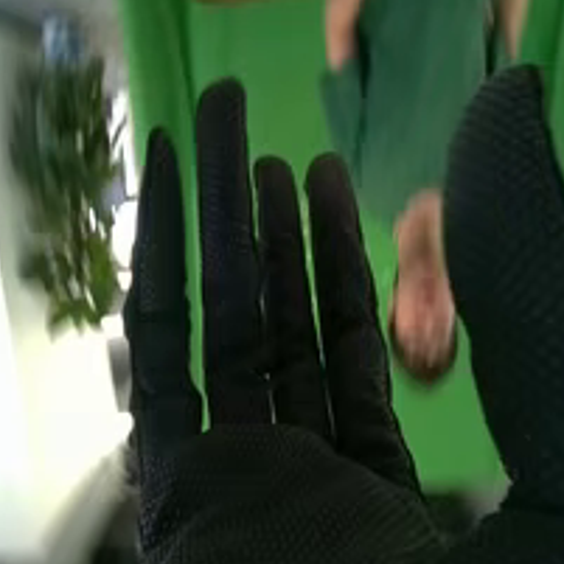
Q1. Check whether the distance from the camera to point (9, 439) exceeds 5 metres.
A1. no

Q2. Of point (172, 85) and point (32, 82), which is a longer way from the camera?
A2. point (32, 82)

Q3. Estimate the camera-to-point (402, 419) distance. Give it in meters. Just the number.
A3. 1.43

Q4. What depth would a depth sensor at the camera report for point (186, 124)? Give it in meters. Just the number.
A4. 1.28

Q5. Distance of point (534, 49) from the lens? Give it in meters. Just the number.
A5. 1.19

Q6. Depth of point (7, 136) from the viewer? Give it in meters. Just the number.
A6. 2.18

